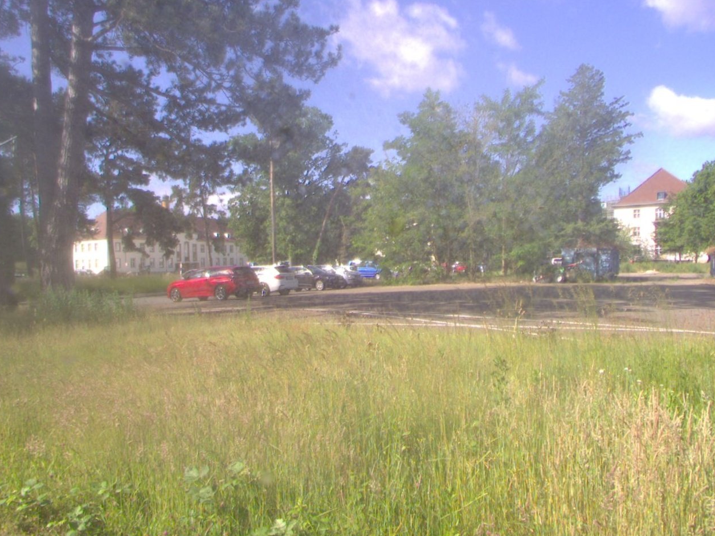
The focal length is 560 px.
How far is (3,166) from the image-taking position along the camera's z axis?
44.3 ft

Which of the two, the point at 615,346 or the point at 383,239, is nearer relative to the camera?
the point at 615,346

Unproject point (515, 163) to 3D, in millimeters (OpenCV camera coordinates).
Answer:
(8497, -5418, 30386)

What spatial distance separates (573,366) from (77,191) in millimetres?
12732

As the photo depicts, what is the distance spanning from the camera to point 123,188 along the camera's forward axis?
40.3 m

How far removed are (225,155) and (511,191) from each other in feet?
50.0

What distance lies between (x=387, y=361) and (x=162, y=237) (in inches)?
1455

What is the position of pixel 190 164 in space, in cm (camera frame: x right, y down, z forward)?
(-576, -344, 1930)

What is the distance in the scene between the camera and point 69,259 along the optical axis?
13.5m

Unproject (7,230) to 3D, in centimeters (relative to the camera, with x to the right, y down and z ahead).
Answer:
(-846, -88, 1342)

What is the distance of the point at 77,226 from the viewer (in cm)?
1394

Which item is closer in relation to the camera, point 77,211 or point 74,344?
point 74,344

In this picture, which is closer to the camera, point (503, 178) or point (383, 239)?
point (503, 178)

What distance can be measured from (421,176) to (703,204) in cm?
5221

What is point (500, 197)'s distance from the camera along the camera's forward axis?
29322 millimetres

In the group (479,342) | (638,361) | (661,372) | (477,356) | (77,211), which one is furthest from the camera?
(77,211)

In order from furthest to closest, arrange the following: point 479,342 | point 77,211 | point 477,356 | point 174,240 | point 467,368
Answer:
point 174,240
point 77,211
point 479,342
point 477,356
point 467,368

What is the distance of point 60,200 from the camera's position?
13562 millimetres

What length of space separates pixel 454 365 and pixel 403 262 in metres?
24.5

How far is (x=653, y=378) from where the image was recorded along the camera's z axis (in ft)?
14.5

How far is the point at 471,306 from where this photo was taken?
14.9 m

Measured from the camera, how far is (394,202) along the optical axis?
34.1 meters

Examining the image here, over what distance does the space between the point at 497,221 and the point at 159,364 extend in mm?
27614
